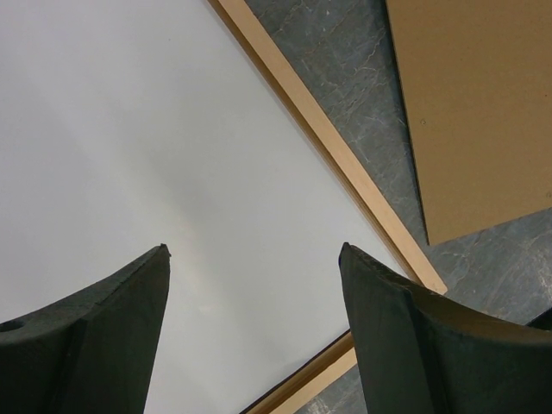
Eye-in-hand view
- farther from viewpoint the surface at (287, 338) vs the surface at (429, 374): The surface at (287, 338)
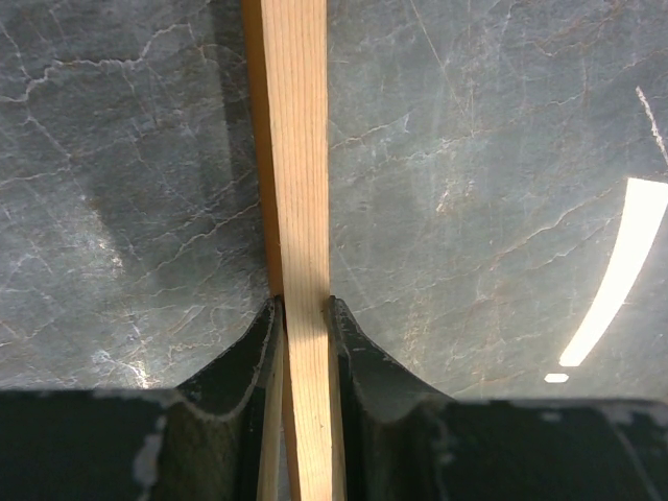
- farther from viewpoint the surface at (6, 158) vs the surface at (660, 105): The surface at (660, 105)
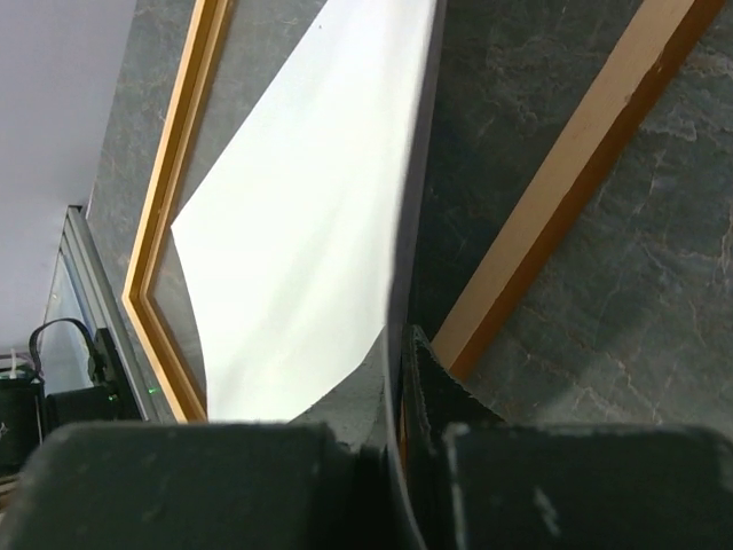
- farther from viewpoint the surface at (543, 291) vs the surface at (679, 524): The surface at (543, 291)
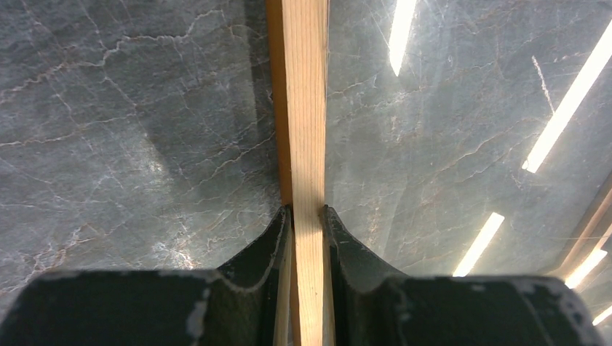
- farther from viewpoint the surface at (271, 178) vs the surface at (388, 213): The surface at (388, 213)
